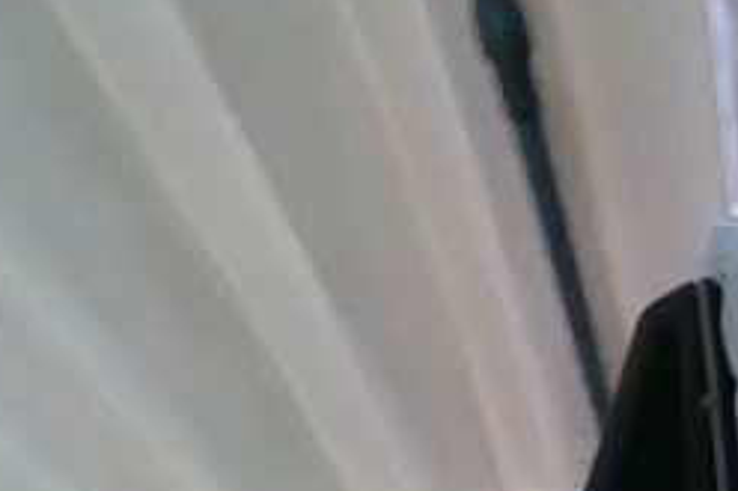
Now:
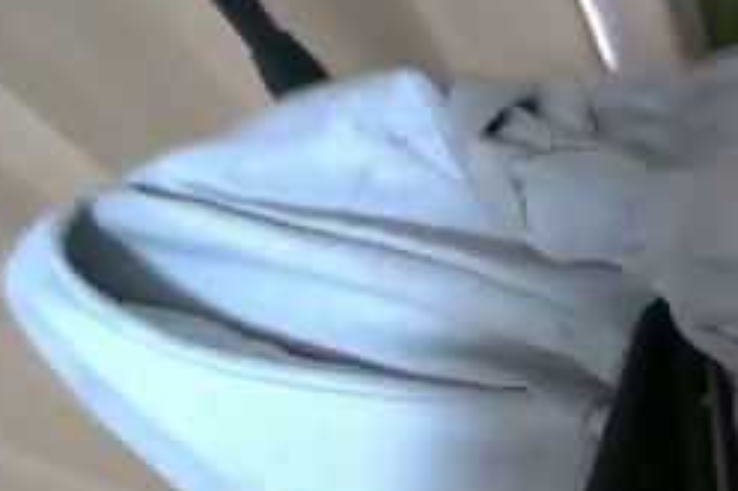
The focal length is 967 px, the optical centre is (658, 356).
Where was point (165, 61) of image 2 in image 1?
[332, 71]
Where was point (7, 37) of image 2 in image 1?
[203, 20]
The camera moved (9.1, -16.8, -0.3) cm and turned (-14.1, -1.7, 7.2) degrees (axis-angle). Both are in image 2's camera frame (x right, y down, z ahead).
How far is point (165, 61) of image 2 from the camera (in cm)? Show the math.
In image 1: (332, 71)
Lens distortion: small
With the camera's turn undone = (332, 71) rotated by (14.1, 1.7, -7.2) degrees = (279, -160)
Disparity in y = -160 − 61 = -221 px
Pixels from centre = -160 − 356 = -516 px
Depth = (focal length × move down − pixels from centre × move ahead) / disparity = (967 × (-16.8) − (-516) × (-0.3)) / (-221) = (-16245.6 − 154.8) / (-221) = -16400.4 / (-221) = 74.2 cm
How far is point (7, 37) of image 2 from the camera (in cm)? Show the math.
In image 1: (203, 20)
Lens distortion: too large to triangulate
Estimated depth ≈ 69.7 cm
